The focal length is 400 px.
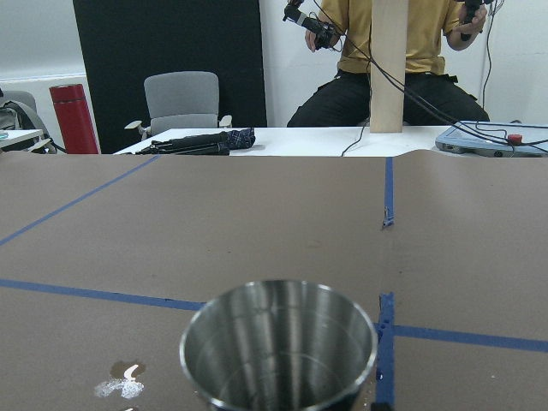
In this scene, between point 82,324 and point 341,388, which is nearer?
point 341,388

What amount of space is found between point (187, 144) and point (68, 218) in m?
0.56

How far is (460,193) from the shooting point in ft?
1.54

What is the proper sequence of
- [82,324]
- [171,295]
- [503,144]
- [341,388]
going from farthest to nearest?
[503,144] > [171,295] > [82,324] > [341,388]

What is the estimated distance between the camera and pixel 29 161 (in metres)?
0.76

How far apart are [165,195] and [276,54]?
6.899ft

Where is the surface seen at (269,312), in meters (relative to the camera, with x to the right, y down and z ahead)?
(-0.002, 0.032, 0.120)

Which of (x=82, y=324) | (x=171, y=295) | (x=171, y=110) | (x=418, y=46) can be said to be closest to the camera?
(x=82, y=324)

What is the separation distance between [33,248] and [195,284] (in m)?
0.20

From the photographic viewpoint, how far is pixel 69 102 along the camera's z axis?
807mm

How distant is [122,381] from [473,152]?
92.5 cm

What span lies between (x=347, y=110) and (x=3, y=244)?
122.7 cm

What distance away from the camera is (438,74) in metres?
1.52

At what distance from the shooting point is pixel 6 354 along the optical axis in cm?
27.0

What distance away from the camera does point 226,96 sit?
2.43 metres

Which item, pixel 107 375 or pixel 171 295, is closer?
pixel 107 375

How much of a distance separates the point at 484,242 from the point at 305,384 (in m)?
0.30

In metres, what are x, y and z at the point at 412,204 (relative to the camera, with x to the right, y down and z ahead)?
(0.156, -0.004, 0.450)

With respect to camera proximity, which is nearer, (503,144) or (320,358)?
(320,358)

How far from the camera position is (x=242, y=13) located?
2246 millimetres

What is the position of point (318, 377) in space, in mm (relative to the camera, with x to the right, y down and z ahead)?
(14, 52, 121)

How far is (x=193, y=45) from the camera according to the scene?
2.36 m

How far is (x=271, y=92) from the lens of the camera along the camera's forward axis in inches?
99.08
